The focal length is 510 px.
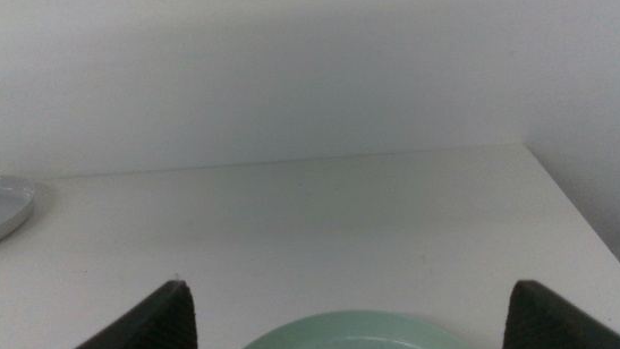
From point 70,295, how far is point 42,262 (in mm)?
76

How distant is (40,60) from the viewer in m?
0.62

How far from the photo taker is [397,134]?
2.099ft

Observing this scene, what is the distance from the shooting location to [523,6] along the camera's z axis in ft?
1.88

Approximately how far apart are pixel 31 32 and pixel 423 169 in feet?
1.59

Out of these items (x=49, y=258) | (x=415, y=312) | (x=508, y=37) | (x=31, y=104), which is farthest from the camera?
(x=31, y=104)

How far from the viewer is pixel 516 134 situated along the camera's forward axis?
635 millimetres

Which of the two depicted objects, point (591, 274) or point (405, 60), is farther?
point (405, 60)

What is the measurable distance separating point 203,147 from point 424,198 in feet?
0.94

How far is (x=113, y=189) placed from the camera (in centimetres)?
63.4

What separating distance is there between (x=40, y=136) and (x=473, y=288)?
55.2 centimetres

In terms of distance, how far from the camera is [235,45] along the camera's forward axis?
600 millimetres

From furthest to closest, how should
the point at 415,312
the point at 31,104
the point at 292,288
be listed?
the point at 31,104 → the point at 292,288 → the point at 415,312

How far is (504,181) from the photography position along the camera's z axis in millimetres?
560

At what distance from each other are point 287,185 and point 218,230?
0.372ft

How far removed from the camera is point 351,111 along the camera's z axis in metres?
0.63

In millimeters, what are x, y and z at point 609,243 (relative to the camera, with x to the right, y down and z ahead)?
(408, 94, 695)

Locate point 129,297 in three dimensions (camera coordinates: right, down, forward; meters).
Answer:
(-0.151, 0.103, 0.429)

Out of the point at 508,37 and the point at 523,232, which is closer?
the point at 523,232

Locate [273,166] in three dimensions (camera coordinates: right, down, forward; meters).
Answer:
(-0.046, -0.011, 0.656)

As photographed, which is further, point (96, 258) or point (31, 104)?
point (31, 104)

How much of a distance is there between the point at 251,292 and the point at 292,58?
29.8cm

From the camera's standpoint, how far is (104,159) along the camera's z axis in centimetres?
66.7
